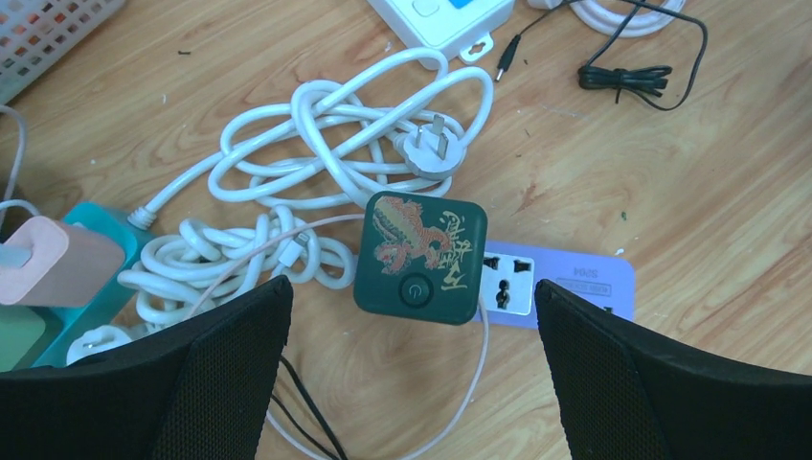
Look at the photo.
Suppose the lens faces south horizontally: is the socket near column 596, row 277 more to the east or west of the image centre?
west
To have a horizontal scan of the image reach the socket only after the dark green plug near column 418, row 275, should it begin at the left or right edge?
left
